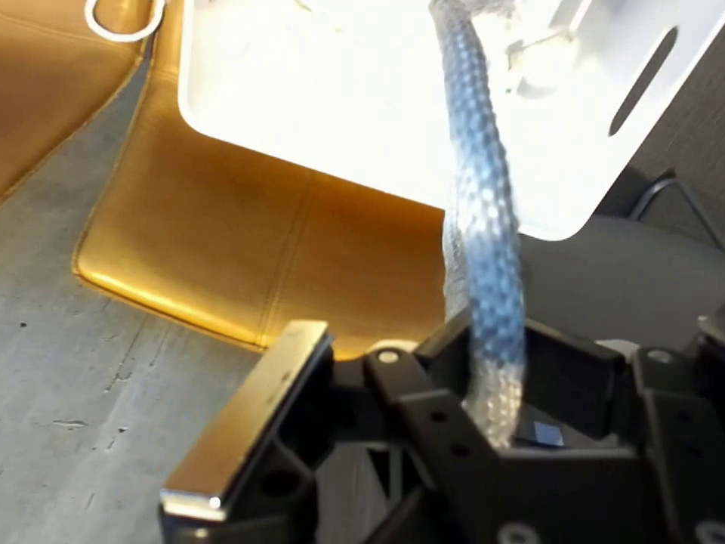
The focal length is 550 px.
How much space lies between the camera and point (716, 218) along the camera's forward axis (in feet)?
5.12

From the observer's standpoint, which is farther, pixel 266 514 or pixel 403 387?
pixel 403 387

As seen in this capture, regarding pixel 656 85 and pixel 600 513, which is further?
pixel 656 85

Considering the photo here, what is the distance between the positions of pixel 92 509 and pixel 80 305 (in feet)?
0.72

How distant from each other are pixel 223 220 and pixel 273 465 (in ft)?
1.57

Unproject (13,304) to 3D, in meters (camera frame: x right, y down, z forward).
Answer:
(-0.343, 0.032, 0.564)

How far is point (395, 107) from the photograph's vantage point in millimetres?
616

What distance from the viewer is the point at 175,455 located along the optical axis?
50.5cm

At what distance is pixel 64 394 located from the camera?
514 mm

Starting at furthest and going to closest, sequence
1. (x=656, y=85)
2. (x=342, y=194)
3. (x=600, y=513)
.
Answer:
1. (x=342, y=194)
2. (x=656, y=85)
3. (x=600, y=513)

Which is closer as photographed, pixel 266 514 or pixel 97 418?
pixel 266 514

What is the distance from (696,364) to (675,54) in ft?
1.34

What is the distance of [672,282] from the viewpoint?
1.11m

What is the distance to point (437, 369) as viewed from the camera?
128 millimetres

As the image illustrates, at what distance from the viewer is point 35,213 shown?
0.66 m

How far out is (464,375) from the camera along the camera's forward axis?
130 millimetres

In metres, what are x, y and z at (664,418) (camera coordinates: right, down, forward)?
(0.053, 0.026, 0.095)

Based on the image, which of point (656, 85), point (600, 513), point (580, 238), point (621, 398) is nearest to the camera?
point (600, 513)

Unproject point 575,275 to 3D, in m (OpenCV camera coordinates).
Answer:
(0.438, 0.007, 1.117)

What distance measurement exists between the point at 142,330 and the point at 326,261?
207 millimetres

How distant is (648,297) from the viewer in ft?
3.73

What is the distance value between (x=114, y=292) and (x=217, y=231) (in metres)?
0.11

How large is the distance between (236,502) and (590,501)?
0.05 m
